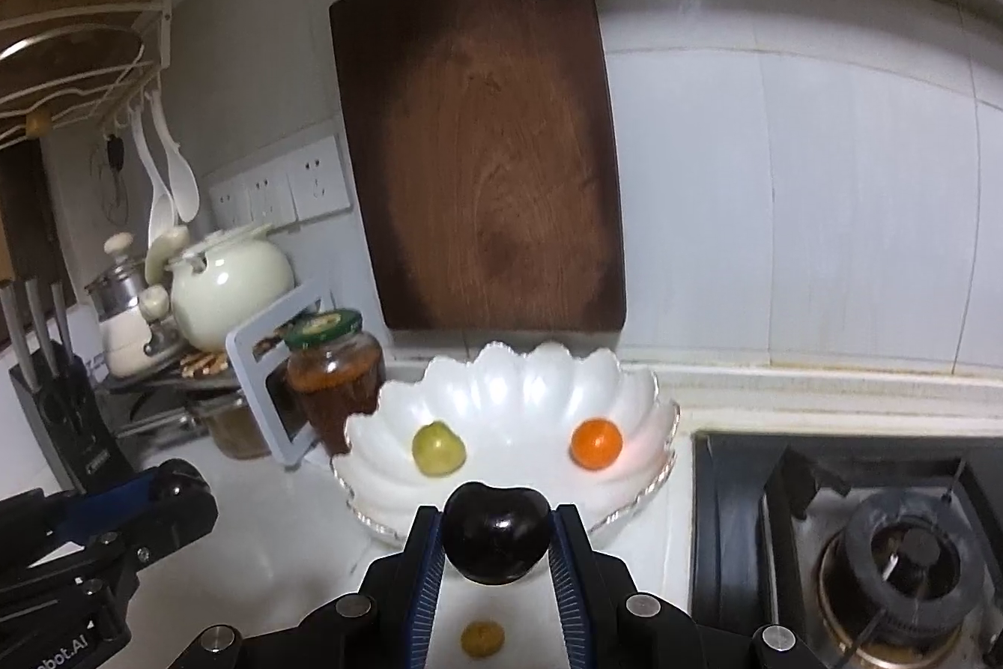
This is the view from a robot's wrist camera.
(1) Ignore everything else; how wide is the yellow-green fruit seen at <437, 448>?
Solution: 4.6 cm
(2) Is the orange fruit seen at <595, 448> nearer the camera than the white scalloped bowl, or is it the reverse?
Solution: the orange fruit
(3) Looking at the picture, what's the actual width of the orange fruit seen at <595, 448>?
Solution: 4.4 cm
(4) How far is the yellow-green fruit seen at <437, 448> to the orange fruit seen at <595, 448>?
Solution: 13.6 cm
